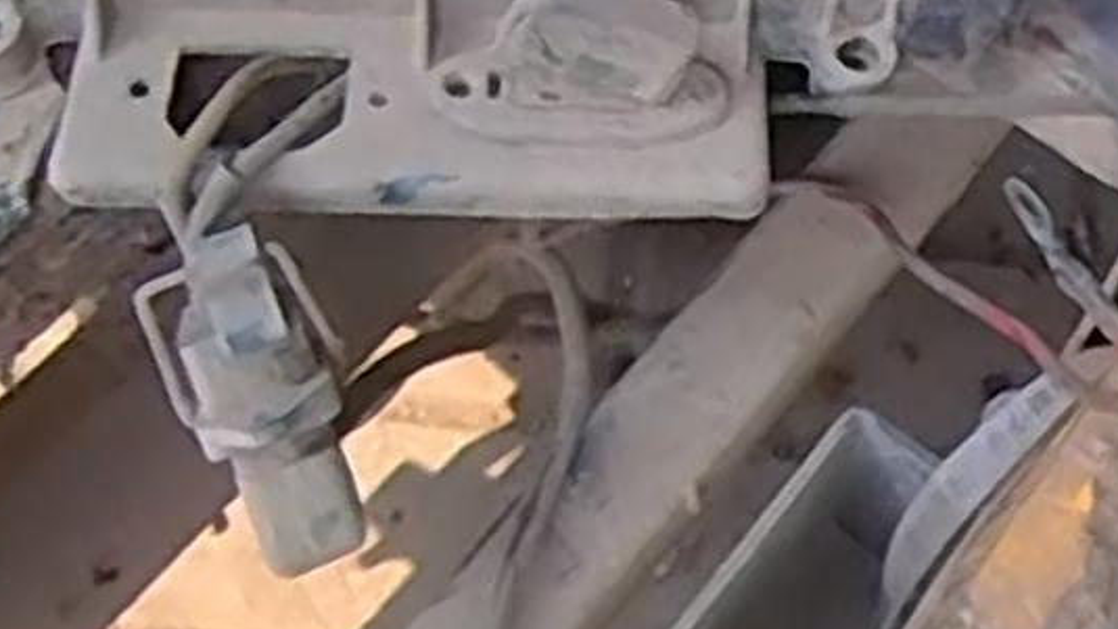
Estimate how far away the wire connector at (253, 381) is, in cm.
24.4
